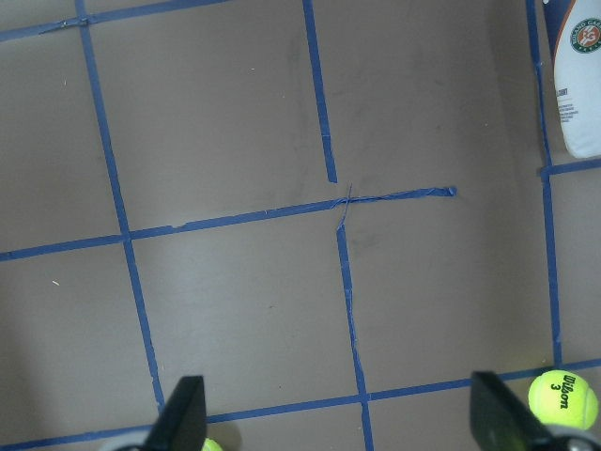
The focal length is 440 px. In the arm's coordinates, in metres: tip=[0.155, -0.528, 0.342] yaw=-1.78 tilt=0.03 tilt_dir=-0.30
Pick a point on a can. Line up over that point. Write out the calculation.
Can: at (582, 76)
Where the gripper would land: (314, 254)
Gap right in the image ≈ 0.264 m
Gap up in the image ≈ 0.180 m
Image right, in the arm's axes = (cos(yaw), sin(yaw)) = (cos(-1.78), sin(-1.78)) = (-0.208, -0.978)
Image up, in the arm's axes = (-sin(yaw), cos(yaw)) = (0.978, -0.208)
Move = gap right · image right + gap up · image up = 0.264 · (-0.208, -0.978) + 0.180 · (0.978, -0.208) = (0.121, -0.296) m
Goal = tip + move = (0.155, -0.528) + (0.121, -0.296) = (0.276, -0.824) m
Length of the move = √(0.121² + (-0.296)²) = 0.320 m
Lined up to begin with (within 0.02 m)? 0.320 ≥ 0.02, so no
